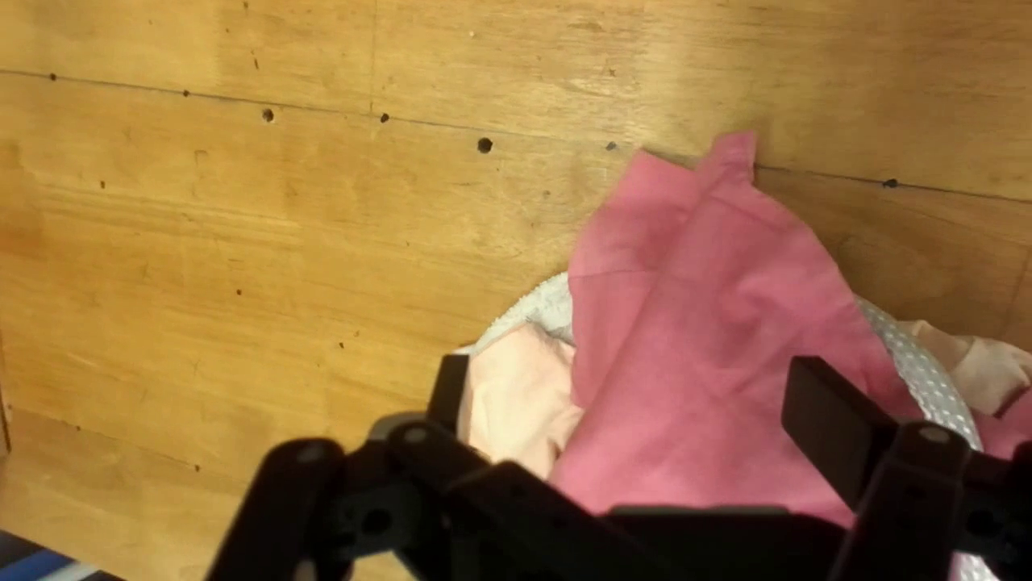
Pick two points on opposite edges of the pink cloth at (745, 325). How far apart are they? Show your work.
True size ≈ 14.0 cm
Endpoints: (574, 317), (872, 332)
Apparent size = sqrt((872 - 574)^2 + (332 - 317)^2) = 298 px
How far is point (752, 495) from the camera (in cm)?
22.3
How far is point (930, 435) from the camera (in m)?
0.114
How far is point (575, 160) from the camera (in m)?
0.347
